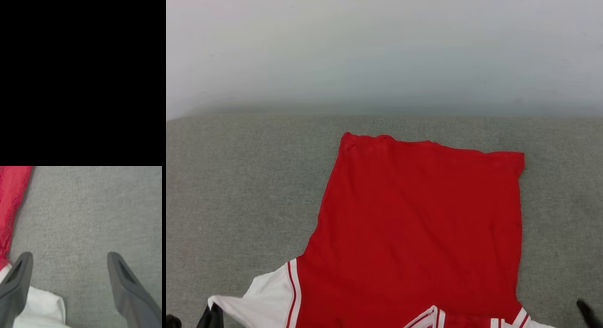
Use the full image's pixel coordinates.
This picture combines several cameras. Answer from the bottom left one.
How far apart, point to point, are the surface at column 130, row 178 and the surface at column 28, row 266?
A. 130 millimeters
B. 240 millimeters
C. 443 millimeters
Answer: A. 130 millimeters
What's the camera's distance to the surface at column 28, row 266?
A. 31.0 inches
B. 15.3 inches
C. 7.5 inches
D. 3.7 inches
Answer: D. 3.7 inches
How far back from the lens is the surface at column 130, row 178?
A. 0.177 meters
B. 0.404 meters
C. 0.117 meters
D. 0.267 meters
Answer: A. 0.177 meters
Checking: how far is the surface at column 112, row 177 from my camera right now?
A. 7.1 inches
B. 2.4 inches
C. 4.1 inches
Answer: A. 7.1 inches
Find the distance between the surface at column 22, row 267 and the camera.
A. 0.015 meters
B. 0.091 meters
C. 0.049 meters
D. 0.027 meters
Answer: B. 0.091 meters
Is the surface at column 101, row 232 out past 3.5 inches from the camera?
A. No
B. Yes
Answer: B. Yes
